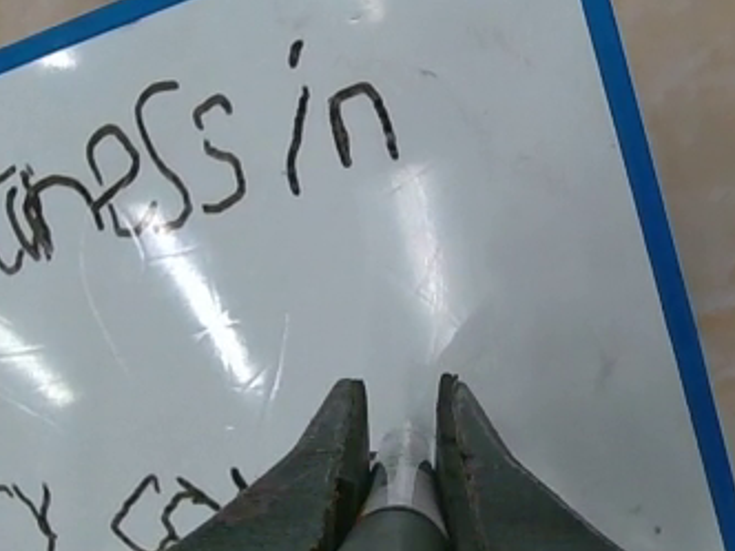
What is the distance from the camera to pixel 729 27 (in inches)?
11.96

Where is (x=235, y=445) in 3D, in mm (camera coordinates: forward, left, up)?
(232, 34, -45)

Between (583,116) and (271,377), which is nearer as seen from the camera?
(583,116)

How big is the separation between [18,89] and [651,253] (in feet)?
0.526

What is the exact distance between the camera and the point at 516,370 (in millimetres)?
200

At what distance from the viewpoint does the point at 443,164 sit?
0.635 ft

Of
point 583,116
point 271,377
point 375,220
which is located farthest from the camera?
point 271,377

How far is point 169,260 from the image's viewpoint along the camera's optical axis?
0.735ft

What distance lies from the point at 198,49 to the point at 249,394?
0.087 meters

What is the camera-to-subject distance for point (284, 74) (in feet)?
0.659

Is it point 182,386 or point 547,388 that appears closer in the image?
point 547,388

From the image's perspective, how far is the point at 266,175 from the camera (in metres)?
0.209

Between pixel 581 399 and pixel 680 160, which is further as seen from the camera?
pixel 680 160

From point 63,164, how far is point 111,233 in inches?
0.83

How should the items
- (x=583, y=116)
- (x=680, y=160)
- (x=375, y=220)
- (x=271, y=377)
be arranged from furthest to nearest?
1. (x=680, y=160)
2. (x=271, y=377)
3. (x=375, y=220)
4. (x=583, y=116)

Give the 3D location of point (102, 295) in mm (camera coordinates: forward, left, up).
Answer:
(234, 69, -5)

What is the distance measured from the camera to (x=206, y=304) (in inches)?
8.80

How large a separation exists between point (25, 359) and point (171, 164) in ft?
0.247

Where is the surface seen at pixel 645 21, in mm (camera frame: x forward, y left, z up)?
(321, -105, 96)

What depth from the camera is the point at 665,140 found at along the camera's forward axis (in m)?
0.300

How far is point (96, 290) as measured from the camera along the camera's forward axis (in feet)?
0.769

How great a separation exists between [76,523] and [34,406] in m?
0.037

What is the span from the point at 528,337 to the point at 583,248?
24 mm
